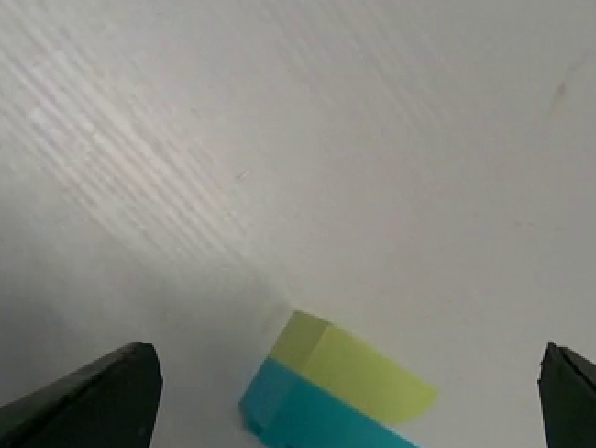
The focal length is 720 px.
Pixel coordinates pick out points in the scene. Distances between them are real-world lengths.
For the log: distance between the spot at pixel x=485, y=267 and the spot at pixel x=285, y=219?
8.4 cm
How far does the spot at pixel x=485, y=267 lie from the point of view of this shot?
27.7 cm
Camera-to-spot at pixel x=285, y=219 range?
24.9 cm
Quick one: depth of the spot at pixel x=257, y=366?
24.6 cm
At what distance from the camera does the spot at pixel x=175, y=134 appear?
23.7 cm
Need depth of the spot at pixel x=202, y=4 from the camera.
24.0 cm
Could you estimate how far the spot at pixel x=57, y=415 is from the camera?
10.6 cm
